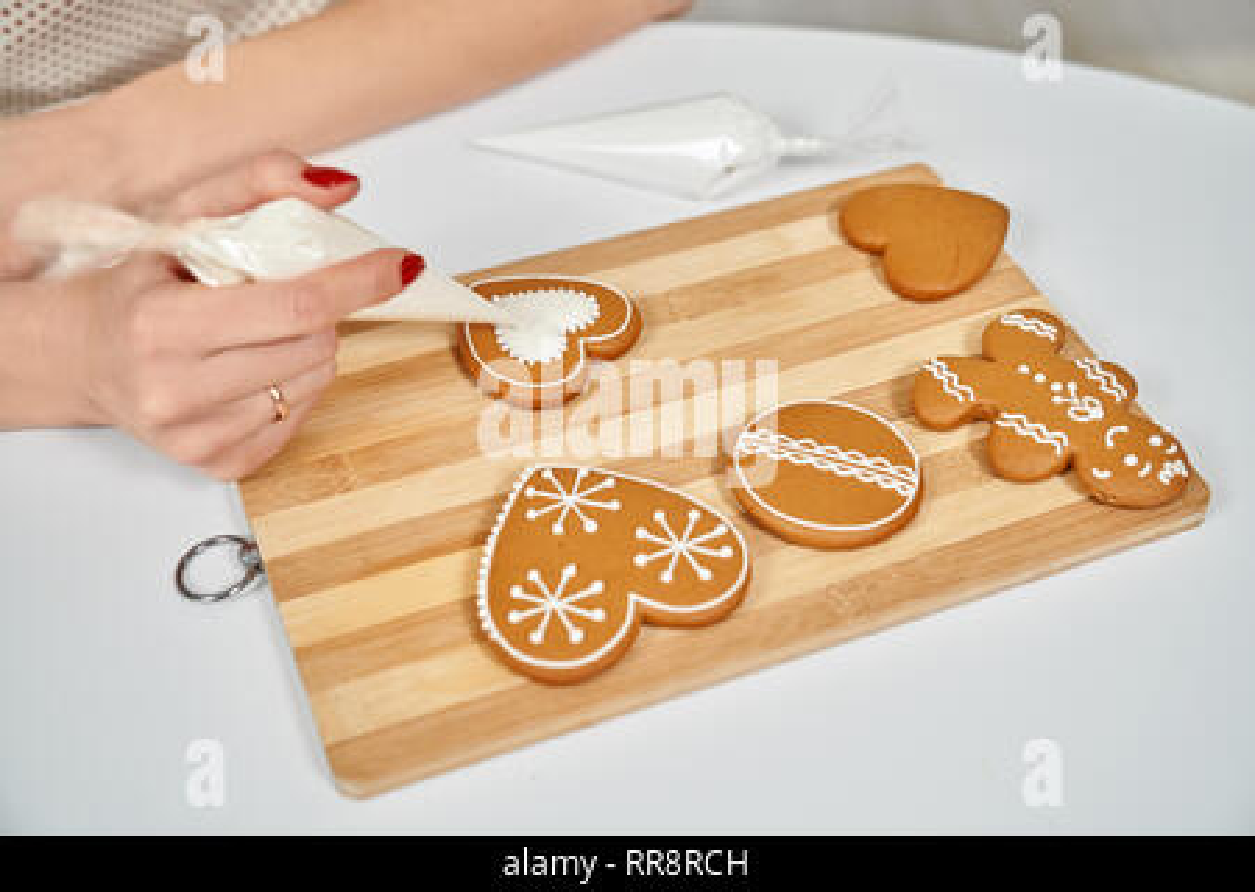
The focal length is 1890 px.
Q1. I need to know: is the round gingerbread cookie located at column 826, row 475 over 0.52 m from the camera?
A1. yes

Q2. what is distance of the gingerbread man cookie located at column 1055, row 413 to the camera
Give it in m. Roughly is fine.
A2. 0.71

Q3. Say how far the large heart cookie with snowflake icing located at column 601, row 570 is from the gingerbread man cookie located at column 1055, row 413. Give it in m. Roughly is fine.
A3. 0.18

